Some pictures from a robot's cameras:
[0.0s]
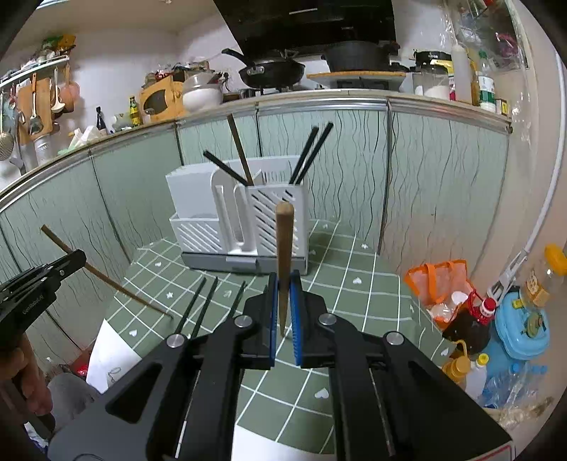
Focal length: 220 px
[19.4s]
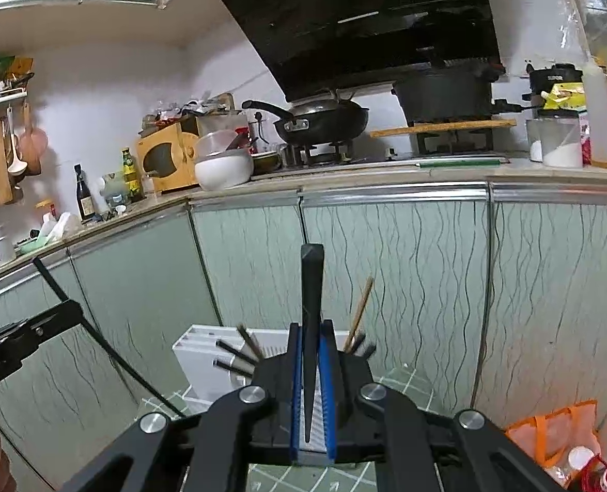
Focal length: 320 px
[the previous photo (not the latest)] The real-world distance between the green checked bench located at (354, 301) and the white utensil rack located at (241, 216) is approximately nine inches.
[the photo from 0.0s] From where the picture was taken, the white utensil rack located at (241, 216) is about thirteen inches away.
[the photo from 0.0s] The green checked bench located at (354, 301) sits twelve inches from the camera.
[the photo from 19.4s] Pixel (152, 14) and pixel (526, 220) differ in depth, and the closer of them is pixel (526, 220).
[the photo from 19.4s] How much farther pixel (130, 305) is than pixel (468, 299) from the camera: nine inches.
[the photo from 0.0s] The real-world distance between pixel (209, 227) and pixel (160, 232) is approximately twenty-eight inches.
